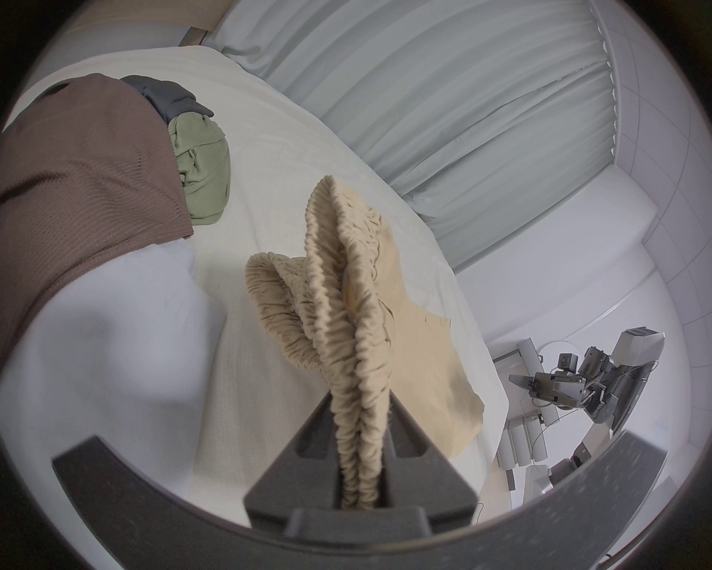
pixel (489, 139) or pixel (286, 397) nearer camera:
pixel (286, 397)
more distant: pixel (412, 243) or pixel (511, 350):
pixel (511, 350)
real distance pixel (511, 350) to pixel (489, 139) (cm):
222.1
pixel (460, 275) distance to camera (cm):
209.0
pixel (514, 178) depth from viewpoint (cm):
115.8
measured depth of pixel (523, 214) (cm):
146.1
